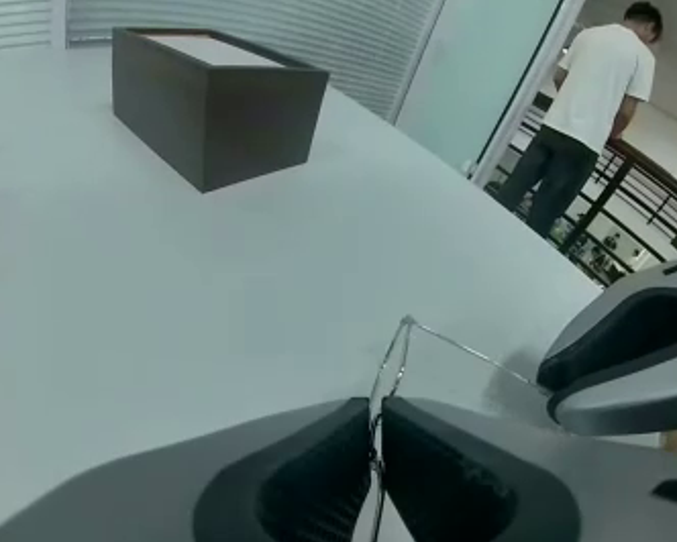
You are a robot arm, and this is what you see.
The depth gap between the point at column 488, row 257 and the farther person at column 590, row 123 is 850 millimeters.
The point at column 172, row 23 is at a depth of 552 millimeters.
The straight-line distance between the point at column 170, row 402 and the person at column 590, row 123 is 1833 millimeters.
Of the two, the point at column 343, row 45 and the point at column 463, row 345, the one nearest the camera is the point at column 463, row 345.
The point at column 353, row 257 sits 231 millimeters from the camera.
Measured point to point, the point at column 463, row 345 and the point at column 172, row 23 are 858 millimeters apart.
